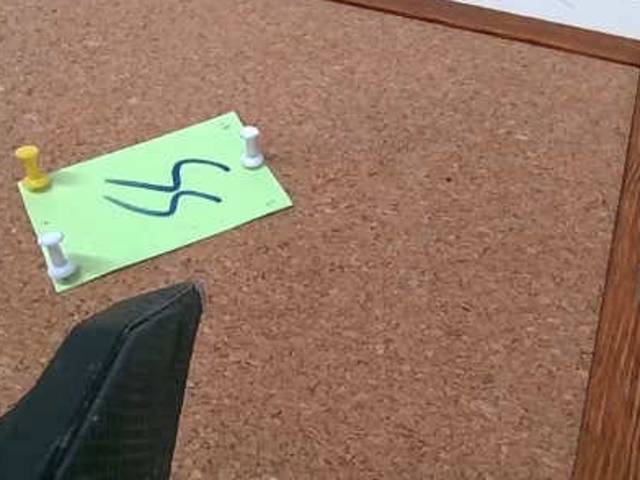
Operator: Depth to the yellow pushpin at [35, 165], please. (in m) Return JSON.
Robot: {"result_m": 0.210}
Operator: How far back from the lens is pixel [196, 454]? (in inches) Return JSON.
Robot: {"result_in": 6.1}
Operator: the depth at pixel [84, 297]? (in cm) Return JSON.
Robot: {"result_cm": 18.6}
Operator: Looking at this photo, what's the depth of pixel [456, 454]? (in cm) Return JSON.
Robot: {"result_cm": 15.2}
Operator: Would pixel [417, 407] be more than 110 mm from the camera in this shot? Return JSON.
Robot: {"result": true}
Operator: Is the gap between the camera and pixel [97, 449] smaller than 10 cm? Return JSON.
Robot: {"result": true}
